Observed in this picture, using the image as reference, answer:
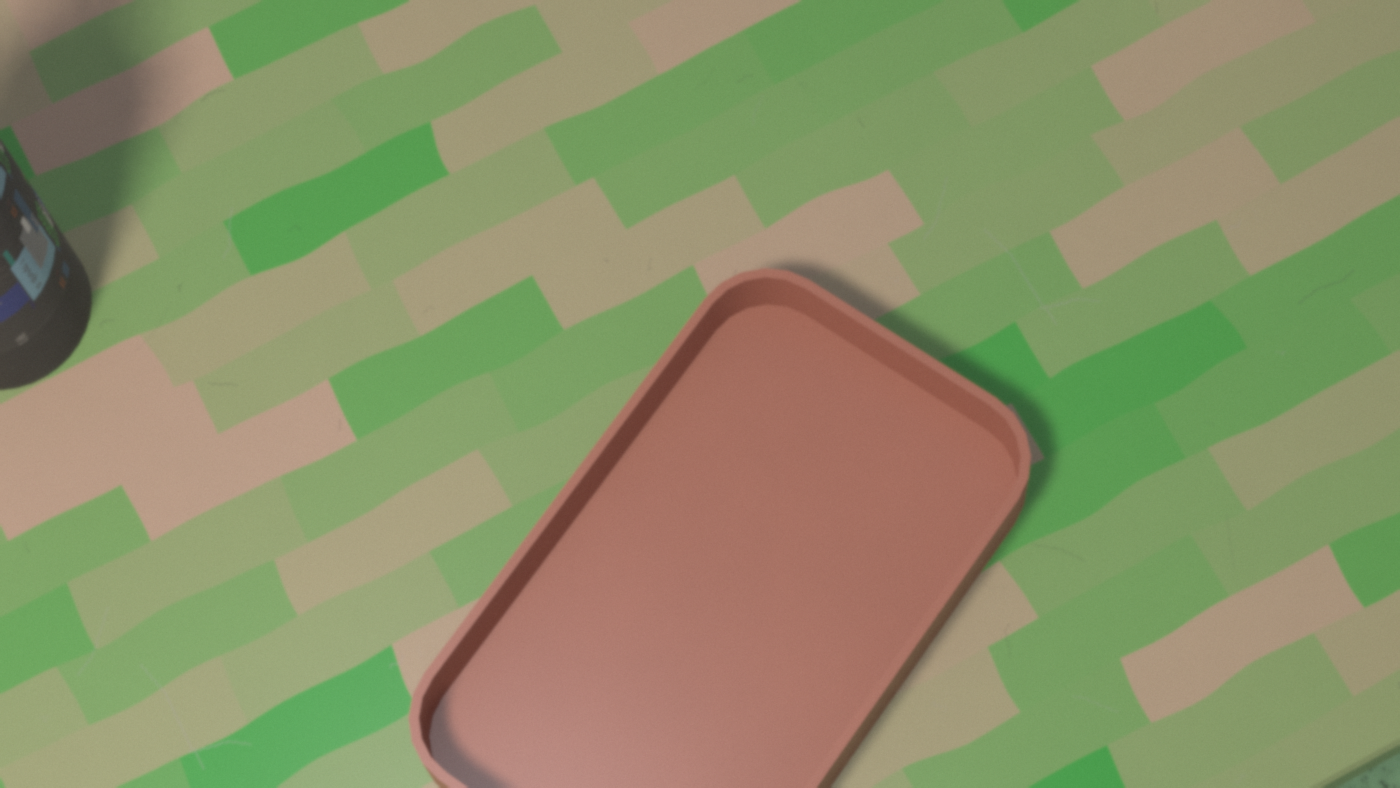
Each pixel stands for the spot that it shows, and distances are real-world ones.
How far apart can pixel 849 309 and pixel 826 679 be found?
15.3 cm

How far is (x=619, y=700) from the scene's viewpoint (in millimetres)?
1218

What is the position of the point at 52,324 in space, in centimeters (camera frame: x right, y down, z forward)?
(-27.1, -2.9, 125.3)

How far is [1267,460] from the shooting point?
4.070 feet

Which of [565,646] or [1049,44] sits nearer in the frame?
[565,646]

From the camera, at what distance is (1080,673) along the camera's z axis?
121.4 centimetres

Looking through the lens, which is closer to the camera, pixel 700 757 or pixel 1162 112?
pixel 700 757

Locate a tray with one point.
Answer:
[733,562]

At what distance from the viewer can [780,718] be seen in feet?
3.976

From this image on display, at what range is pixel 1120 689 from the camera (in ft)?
3.974

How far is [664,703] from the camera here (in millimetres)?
1216

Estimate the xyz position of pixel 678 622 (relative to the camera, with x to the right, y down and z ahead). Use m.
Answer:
(-0.009, 0.094, 1.228)

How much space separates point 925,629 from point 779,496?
0.308ft

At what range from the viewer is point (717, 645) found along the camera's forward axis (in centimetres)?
122.3

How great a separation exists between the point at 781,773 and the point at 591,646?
0.094 meters

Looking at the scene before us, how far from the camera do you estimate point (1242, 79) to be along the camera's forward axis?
1299mm

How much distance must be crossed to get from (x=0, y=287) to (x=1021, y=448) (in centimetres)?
41.5
